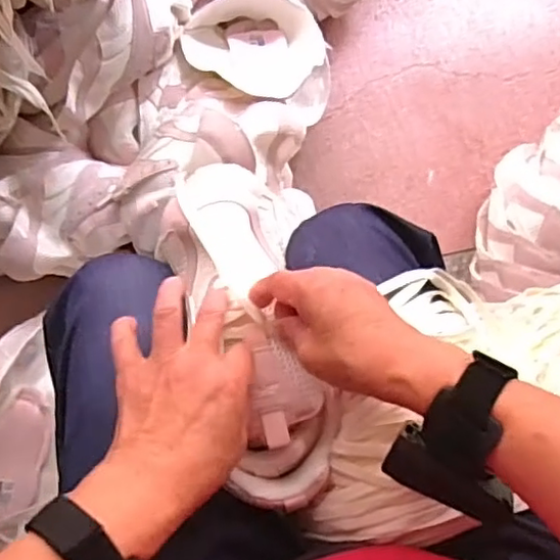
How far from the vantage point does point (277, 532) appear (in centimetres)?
49.0

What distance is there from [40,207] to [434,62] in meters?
0.630

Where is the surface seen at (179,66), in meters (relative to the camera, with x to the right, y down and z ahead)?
(-0.135, -0.285, 0.832)

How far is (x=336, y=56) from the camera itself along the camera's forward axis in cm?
97.6

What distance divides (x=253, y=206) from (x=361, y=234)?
8.8 centimetres

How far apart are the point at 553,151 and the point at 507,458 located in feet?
1.967

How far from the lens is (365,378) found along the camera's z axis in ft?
1.188

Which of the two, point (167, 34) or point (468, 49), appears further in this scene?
point (468, 49)

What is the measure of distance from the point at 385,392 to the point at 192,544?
166 millimetres

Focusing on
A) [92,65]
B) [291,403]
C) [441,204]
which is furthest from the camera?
[441,204]

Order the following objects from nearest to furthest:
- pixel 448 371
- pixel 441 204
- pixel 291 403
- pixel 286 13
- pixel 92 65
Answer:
pixel 448 371, pixel 291 403, pixel 92 65, pixel 286 13, pixel 441 204

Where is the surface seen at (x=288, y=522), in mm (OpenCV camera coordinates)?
(6, 180, 495)

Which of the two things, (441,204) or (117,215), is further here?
(441,204)

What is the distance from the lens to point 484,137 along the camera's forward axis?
3.132ft

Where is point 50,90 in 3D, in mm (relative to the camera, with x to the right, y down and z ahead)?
(-282, -233, 763)

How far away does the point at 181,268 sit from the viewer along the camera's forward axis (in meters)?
0.510

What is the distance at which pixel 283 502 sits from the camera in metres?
0.452

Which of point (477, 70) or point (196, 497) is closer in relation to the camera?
point (196, 497)

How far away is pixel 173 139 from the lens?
713 millimetres

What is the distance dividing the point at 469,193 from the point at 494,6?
327mm

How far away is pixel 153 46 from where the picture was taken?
759mm

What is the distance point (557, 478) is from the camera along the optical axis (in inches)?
12.03
